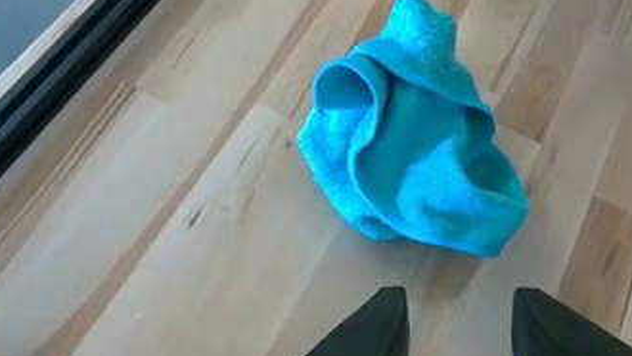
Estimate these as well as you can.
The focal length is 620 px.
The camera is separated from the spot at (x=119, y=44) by 431 millimeters.
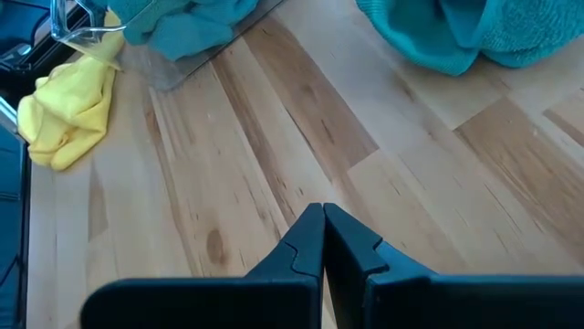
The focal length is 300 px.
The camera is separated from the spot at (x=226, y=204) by 256 millimeters.
